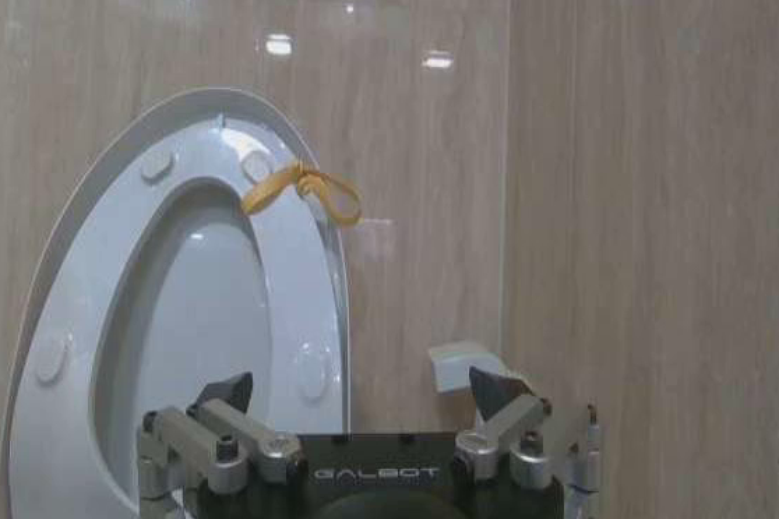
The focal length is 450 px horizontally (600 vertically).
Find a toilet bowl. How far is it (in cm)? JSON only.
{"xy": [166, 292], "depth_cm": 57.9}
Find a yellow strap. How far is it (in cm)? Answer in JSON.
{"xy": [309, 180], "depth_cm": 54.8}
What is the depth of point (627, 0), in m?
0.408
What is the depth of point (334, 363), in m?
0.492
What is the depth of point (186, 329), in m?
0.571
